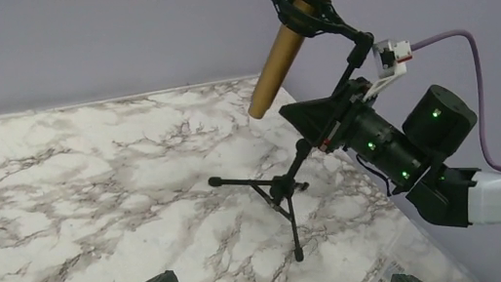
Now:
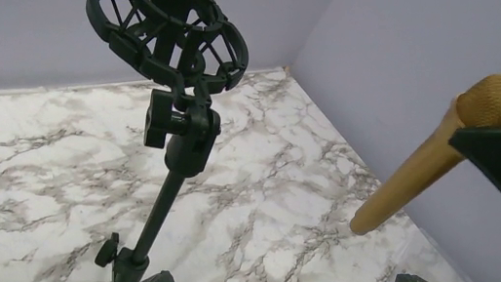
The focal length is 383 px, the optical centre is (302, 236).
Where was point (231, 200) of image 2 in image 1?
[217, 204]
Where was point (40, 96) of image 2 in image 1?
[28, 118]
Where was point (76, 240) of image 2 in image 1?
[67, 252]
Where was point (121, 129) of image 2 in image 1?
[107, 144]
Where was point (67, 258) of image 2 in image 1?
[59, 269]
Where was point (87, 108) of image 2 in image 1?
[73, 127]
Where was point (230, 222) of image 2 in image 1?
[217, 226]
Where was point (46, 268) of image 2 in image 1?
[39, 280]
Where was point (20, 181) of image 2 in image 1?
[12, 200]
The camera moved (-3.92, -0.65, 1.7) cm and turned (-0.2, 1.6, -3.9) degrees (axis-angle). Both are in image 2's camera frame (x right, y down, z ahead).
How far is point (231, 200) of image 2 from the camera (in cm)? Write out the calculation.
Match in image 1: (217, 204)
Lens distortion: small
With the camera's turn undone = (217, 204) rotated by (0.2, -1.6, 3.9) degrees = (208, 196)
Disparity in x = 208 - 231 = -23 px
Pixels from centre = 208 - 302 = -94 px
Depth = (focal length × move right - pixels from centre × move ahead) / disparity = (383 × (-3.92) - (-94) × 1.7) / (-23) = (-1501.36 - (-159.8)) / (-23) = -1341.56 / (-23) = 58.3 cm
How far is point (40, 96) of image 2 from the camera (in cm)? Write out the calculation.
Match in image 1: (28, 118)
Lens distortion: small
With the camera's turn undone = (28, 118) rotated by (0.2, -1.6, 3.9) degrees = (20, 95)
Disparity in x = 20 - 40 = -20 px
Pixels from centre = 20 - 302 = -282 px
Depth = (focal length × move right - pixels from centre × move ahead) / disparity = (383 × (-3.92) - (-282) × 1.7) / (-20) = (-1501.36 - (-479.4)) / (-20) = -1021.96 / (-20) = 51.1 cm
